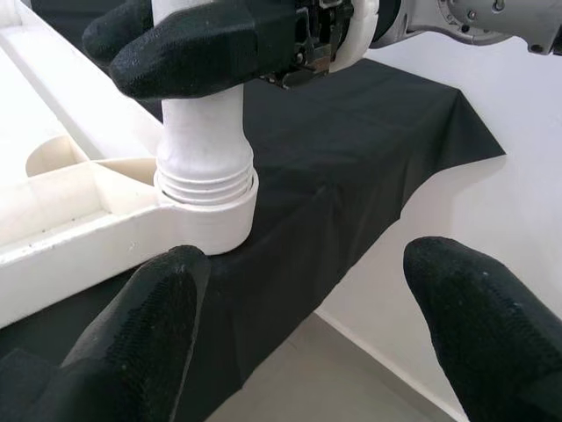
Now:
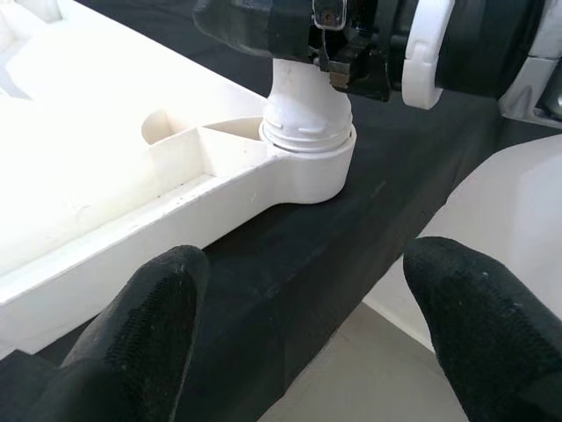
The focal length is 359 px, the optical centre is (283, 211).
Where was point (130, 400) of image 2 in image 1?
on the gripper
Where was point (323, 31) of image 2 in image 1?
moved
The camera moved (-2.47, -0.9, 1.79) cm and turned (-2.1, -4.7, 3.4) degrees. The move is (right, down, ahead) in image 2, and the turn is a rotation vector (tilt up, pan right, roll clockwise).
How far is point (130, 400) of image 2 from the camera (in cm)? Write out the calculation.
Match in image 1: it moves with the camera, so can't triangulate
Estimated depth ≈ 5.8 cm
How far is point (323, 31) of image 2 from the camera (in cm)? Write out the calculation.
Match in image 1: it moved, so can't triangulate
Estimated depth ≈ 14.3 cm
